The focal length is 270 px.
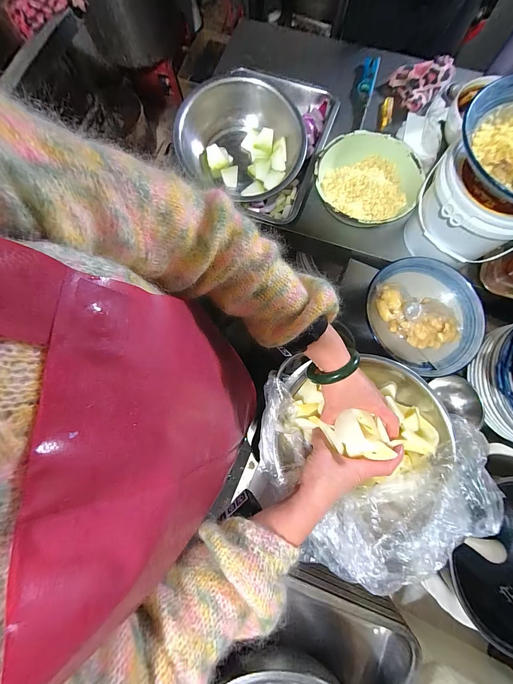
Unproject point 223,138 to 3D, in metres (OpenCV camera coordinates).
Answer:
(-0.081, -0.504, 0.674)

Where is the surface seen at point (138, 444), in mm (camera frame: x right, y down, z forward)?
(-80, 70, 185)

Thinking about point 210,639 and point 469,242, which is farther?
point 469,242

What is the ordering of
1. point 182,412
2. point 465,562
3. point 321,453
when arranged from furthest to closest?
point 465,562, point 321,453, point 182,412

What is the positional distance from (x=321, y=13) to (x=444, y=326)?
1976 millimetres

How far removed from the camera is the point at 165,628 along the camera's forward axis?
0.250 m

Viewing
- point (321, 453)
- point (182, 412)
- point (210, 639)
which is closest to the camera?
point (182, 412)

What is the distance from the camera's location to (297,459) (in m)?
0.405

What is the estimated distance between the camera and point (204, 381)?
0.272 metres

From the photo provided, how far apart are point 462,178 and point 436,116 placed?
325 millimetres

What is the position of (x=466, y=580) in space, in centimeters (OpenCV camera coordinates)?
(39.0, 44.3, 50.6)

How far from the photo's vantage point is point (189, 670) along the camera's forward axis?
237mm

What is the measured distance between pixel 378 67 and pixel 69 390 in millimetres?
1023

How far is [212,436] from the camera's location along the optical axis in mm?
294

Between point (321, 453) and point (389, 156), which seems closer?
point (321, 453)

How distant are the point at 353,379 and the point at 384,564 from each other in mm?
226

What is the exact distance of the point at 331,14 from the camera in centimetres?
145.4

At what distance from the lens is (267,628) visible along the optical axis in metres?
0.274

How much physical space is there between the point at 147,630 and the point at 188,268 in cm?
34.9

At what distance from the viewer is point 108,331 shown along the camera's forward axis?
16.8 cm

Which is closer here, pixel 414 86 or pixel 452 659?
pixel 452 659

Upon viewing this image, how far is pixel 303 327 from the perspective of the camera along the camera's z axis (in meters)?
0.313

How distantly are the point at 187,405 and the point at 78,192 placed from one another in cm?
17.3
